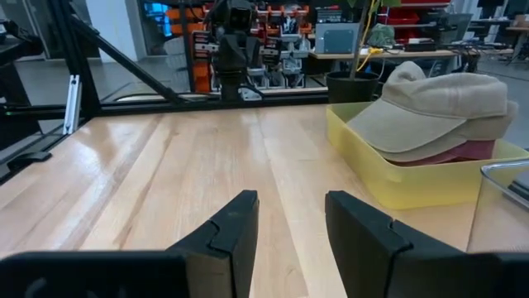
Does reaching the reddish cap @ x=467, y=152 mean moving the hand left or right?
right
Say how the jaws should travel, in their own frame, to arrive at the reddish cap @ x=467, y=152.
0.269 m right, then 0.077 m down, then 0.251 m forward
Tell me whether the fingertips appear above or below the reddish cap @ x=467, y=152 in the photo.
below
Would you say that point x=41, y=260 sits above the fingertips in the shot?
no
